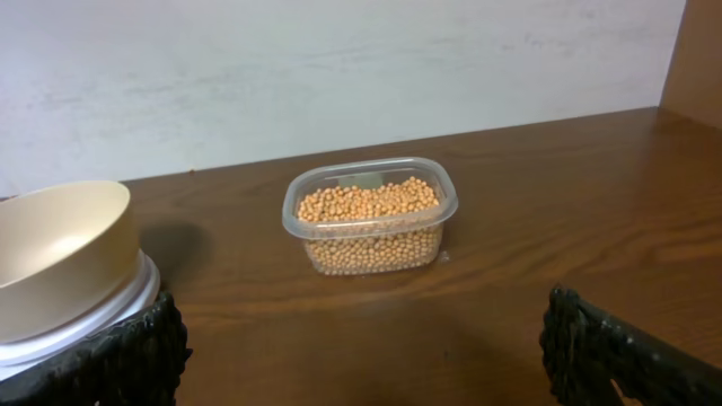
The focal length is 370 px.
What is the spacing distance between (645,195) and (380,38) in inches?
15.51

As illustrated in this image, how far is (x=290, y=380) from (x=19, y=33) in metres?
0.575

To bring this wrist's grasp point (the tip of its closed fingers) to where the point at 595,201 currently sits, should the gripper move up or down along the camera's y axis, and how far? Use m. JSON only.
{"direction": "up", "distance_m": 0.035}

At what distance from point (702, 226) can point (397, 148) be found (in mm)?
385

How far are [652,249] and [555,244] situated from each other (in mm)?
83

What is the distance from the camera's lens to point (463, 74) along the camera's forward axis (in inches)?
22.58

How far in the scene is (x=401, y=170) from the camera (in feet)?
1.310

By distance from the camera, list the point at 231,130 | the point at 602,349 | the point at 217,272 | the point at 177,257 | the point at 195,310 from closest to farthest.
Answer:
the point at 602,349 → the point at 195,310 → the point at 217,272 → the point at 177,257 → the point at 231,130

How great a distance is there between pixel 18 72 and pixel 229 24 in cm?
30.4

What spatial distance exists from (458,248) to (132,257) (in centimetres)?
30.8

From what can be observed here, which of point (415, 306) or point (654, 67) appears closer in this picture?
point (415, 306)

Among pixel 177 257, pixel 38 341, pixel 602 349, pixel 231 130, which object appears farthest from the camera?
pixel 231 130

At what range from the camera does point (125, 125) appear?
55.8 cm

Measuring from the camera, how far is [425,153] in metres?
0.578

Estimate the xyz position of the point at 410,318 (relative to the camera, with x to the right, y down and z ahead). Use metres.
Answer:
(0.044, 0.098, 0.305)

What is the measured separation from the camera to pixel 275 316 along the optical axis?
0.323m

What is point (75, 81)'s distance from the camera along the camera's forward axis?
51.9 centimetres

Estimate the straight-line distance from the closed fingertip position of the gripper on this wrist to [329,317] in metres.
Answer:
0.232

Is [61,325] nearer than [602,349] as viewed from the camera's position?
No

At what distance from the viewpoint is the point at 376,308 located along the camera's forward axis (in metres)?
0.319

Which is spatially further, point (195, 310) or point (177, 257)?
point (177, 257)

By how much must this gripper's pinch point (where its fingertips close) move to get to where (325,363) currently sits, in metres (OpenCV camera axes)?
(-0.024, 0.088, 0.182)

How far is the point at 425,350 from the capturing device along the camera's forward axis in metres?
0.276

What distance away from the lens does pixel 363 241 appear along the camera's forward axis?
322 millimetres

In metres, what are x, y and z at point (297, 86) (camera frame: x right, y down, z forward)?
(-0.092, -0.175, 0.556)

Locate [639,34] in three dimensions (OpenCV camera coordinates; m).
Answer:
(0.443, -0.263, 0.570)

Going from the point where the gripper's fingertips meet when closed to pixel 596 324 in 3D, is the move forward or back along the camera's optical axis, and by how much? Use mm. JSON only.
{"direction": "back", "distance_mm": 18}
